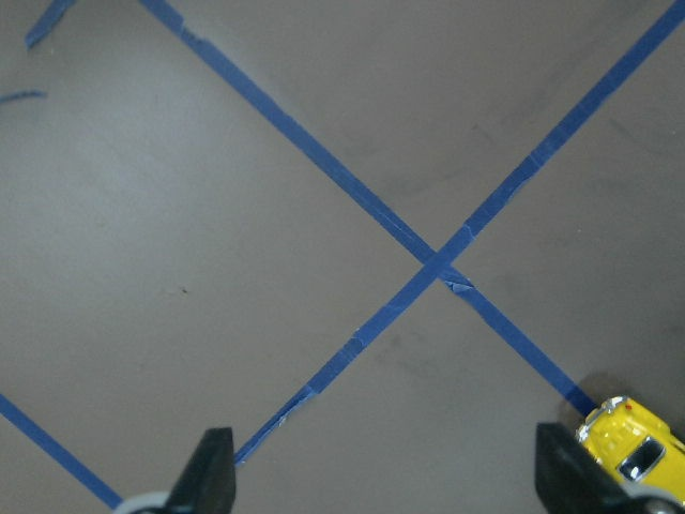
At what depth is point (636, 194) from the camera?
0.27 m

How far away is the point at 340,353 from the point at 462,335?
0.07 metres

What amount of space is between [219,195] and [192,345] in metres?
0.09

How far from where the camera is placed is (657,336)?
0.28 meters

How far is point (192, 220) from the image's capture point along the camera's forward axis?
11.03 inches

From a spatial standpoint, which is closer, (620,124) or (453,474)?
(620,124)

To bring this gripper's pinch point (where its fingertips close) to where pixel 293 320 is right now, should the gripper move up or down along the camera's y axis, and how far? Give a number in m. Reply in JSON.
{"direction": "up", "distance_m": 0.021}

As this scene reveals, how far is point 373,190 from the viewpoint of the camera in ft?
0.90

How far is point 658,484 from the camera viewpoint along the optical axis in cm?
25.8

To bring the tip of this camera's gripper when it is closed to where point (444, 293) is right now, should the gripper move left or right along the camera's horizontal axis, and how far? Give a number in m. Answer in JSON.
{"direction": "right", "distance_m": 0.044}

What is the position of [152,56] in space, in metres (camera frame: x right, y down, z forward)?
(-0.107, -0.107, 0.268)

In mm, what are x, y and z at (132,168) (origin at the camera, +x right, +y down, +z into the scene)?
(-122, -48, 277)

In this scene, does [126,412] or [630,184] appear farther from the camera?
[126,412]

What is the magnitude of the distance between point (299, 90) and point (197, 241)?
10.2 centimetres

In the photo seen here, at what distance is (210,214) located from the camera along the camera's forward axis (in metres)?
0.28

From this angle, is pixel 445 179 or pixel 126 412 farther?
pixel 126 412

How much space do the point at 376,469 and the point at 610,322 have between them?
0.16m

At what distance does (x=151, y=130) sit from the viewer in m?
0.27

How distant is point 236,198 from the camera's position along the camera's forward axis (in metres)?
0.28

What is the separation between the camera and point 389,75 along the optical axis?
0.874ft

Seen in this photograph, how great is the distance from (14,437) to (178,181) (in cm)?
19.0

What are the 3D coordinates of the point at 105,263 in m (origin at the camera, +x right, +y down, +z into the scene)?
(-0.141, 0.006, 0.285)

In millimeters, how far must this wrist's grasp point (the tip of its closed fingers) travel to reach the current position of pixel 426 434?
147

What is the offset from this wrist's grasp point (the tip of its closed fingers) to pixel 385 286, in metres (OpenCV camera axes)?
(0.010, -0.041, 0.123)

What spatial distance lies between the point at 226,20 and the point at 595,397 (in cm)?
29.7
